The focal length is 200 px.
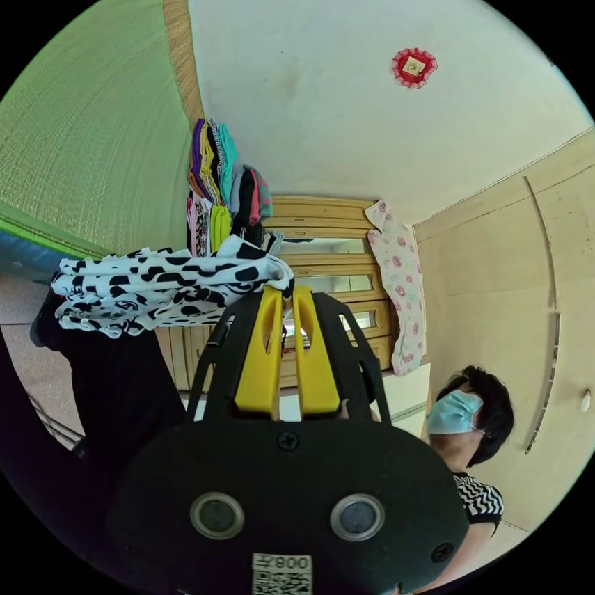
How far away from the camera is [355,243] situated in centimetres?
185.0

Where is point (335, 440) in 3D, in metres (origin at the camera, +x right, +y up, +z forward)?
(0.012, -0.041, 0.048)

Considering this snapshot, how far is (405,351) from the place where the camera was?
165.3cm

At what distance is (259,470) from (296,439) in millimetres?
14

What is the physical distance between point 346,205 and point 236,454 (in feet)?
6.88

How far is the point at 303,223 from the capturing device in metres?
1.82

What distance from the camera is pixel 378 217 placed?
1.79 metres

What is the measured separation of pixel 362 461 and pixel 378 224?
207.8 cm

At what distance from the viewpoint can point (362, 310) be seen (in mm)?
1785

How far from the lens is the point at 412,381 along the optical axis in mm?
1716

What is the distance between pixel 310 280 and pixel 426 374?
1576 mm

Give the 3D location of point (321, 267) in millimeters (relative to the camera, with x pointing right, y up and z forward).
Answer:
(227, 284, 1855)

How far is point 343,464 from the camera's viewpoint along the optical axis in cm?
4.2

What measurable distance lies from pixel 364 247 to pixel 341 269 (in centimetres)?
32.9

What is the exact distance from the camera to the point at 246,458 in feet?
0.14

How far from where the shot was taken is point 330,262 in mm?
1851

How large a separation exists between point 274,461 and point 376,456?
1.15 inches

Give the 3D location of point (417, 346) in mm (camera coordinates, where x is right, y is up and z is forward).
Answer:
(1179, -475, 1695)
